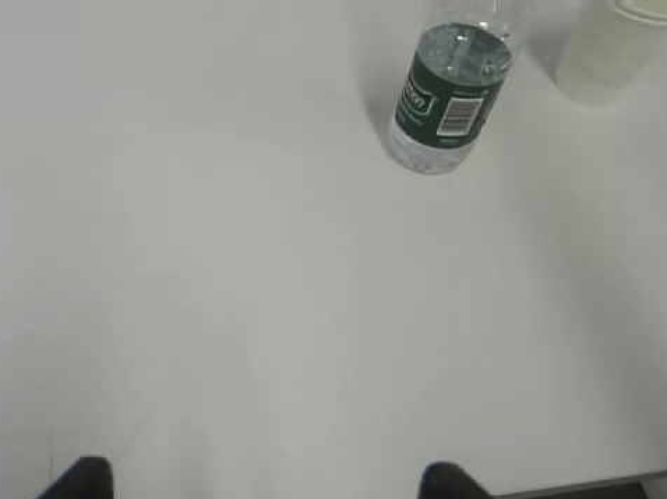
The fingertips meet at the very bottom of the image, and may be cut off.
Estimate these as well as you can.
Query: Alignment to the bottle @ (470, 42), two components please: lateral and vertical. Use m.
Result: It needs 0.110 meters right and 0.075 meters up.
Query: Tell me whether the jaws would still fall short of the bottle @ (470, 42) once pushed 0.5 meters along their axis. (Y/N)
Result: N
